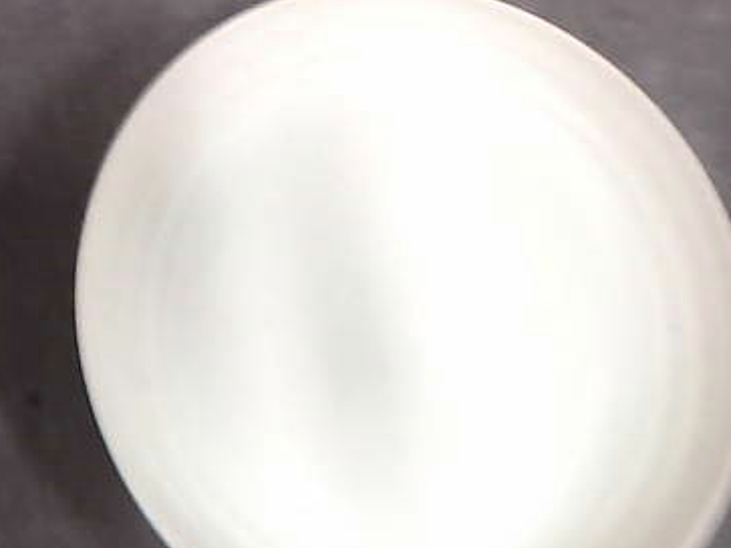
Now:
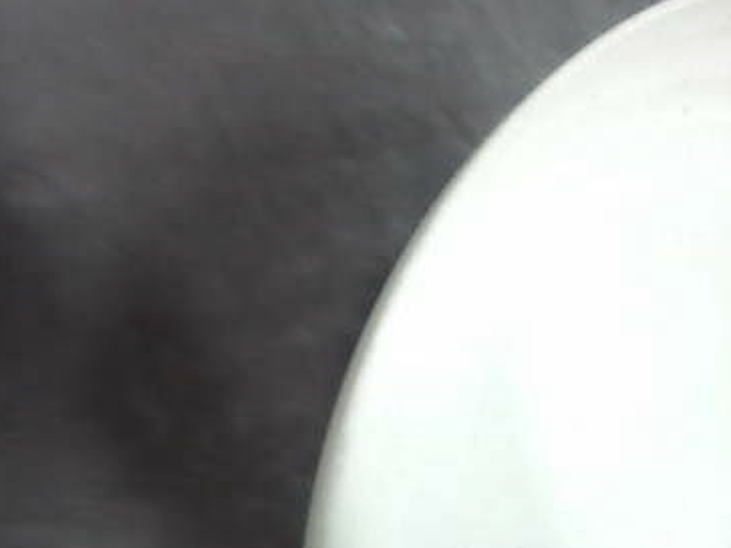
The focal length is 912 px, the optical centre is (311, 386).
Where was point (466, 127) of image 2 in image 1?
out of view
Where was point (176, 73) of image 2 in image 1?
out of view
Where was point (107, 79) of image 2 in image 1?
out of view
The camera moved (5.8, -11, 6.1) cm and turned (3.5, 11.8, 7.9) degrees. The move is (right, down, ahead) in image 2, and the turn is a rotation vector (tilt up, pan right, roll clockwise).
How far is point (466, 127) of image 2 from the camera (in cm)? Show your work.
Same point in image 1: out of view, so can't triangulate
Depth by eye ≈ 35.7 cm
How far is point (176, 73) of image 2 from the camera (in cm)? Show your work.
Same point in image 1: out of view, so can't triangulate
Depth by eye ≈ 31.5 cm
